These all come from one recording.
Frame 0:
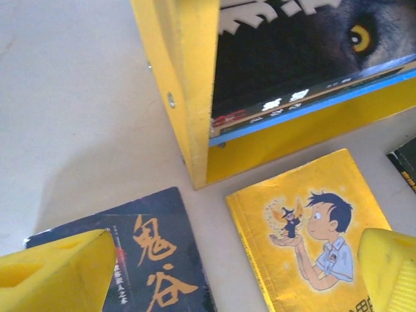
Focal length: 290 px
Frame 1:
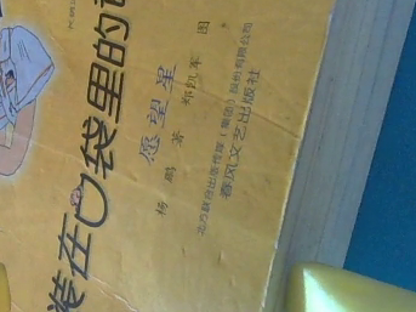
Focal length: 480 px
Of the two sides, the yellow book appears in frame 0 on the right.
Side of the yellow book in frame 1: left.
